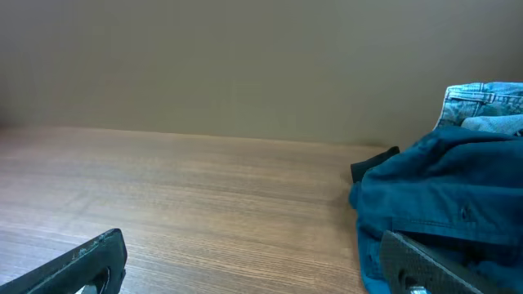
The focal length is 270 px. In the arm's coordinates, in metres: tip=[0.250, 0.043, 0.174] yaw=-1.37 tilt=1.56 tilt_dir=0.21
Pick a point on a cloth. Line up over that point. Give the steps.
Cloth: pixel (478, 99)
Where the gripper would land: below the picture
Offset right in the picture ≈ 0.286 m
Offset up in the picture ≈ 0.273 m
Picture right, in the arm's axes = (cos(yaw), sin(yaw)) = (cos(-1.37), sin(-1.37)) = (0.199, -0.980)
Picture up, in the arm's axes = (-sin(yaw), cos(yaw)) = (0.980, 0.199)
Move = offset right × picture right + offset up × picture up = 0.286 × (0.199, -0.980) + 0.273 × (0.980, 0.199) = (0.324, -0.226) m
Goal = tip + move = (0.250, 0.043) + (0.324, -0.226) = (0.574, -0.183) m
Distance to move = √(0.324² + (-0.226)²) = 0.395 m
Lined up before moving (within 0.02 m)? 0.395 ≥ 0.02, so no
